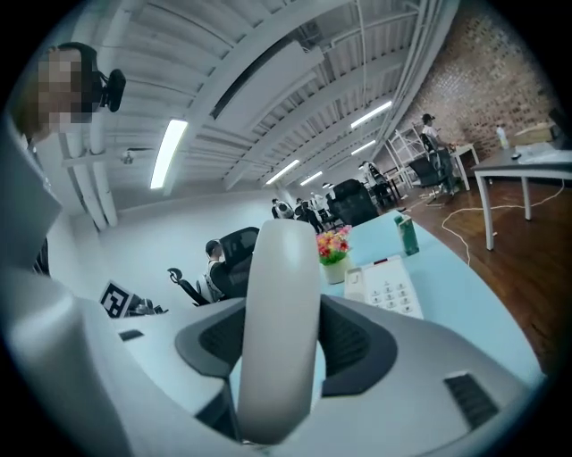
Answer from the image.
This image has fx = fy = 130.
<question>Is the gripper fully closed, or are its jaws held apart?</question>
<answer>Held apart, partly open</answer>
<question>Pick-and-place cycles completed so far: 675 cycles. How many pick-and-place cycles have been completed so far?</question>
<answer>So far, 675 cycles have been completed.</answer>
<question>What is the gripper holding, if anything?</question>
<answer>A white telephone handset</answer>
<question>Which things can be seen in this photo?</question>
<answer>A telephone base and handset, a potted plant with colorful flowers, a green container, desks, office chairs, people, ceiling lights and a brick wall are in view.</answer>
<question>how far away is the handset at pixel [284, 268] from the camera in this shot</question>
<answer>10cm.</answer>
